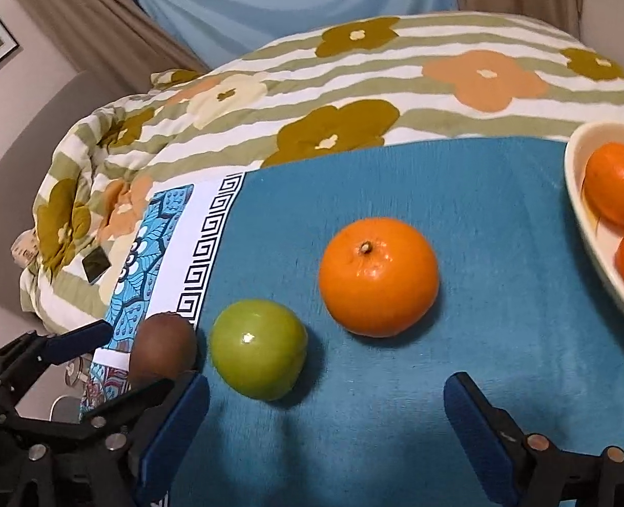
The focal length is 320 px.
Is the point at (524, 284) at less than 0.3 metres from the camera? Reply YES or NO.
YES.
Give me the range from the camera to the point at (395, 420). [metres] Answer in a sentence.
Seen from the camera, the point at (395, 420) lies at a depth of 0.136 metres.
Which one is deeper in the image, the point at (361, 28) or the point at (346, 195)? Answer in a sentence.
In this photo, of the point at (346, 195) and the point at (361, 28), the more distant one is the point at (361, 28).
